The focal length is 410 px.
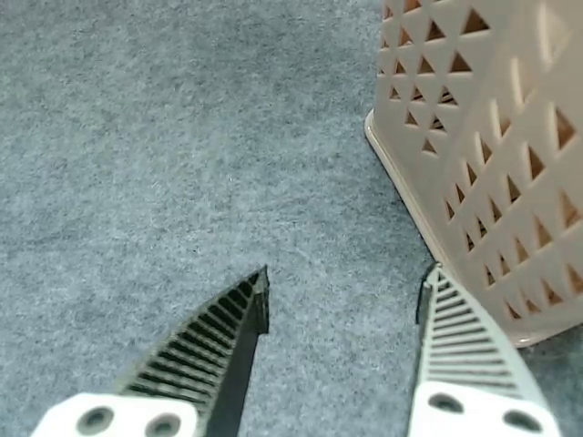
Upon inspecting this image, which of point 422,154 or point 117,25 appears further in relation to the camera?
point 117,25

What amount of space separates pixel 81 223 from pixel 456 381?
0.698ft

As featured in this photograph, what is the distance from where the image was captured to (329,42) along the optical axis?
26.6 centimetres

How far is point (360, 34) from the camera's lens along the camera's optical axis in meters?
0.266

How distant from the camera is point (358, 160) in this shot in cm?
22.7

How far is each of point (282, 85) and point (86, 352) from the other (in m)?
0.183

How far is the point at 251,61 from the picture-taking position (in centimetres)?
26.5

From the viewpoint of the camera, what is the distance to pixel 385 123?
8.00 inches

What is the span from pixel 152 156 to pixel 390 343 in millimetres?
167

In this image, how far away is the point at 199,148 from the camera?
0.241m

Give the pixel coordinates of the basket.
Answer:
(474,137)

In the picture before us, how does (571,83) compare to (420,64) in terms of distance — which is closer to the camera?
(571,83)

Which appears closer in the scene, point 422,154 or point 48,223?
point 422,154

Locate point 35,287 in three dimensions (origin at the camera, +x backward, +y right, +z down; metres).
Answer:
(-0.216, -0.134, 0.036)

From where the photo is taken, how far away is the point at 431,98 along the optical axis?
0.152 m

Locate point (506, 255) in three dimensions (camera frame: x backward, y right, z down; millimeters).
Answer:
(-140, 73, 13)

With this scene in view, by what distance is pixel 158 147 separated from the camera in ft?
0.804

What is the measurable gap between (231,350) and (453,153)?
107mm
